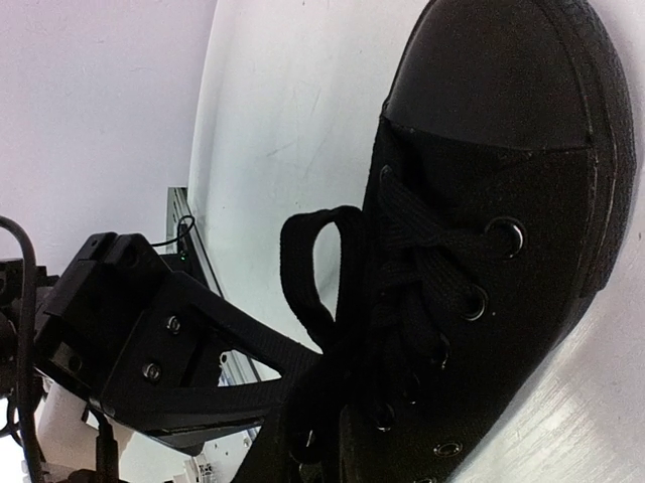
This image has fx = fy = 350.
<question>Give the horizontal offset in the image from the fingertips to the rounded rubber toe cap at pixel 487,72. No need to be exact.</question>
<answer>For the rounded rubber toe cap at pixel 487,72: 4 cm to the right.</answer>
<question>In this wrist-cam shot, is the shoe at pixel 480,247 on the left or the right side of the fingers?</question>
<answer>Right, that's it.</answer>
